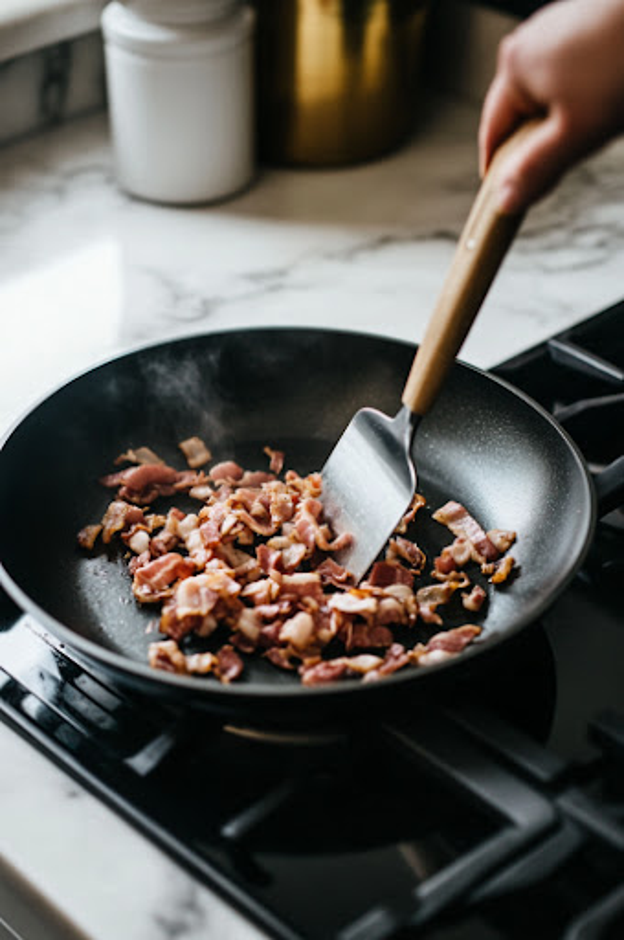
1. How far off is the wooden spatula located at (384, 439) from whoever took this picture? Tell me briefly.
I'd say 86.4 centimetres.
